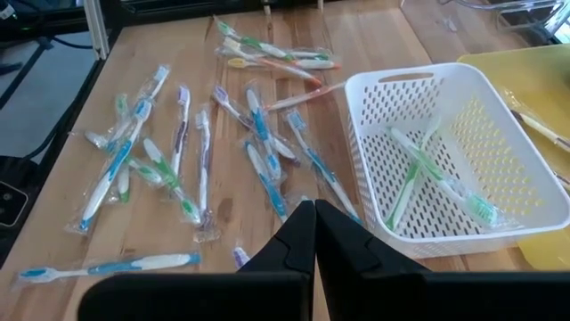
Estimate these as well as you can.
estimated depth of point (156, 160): 0.368 metres.
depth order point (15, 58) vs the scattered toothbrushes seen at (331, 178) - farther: Point (15, 58).
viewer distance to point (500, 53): 0.356 metres.
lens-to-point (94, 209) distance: 0.331 metres.
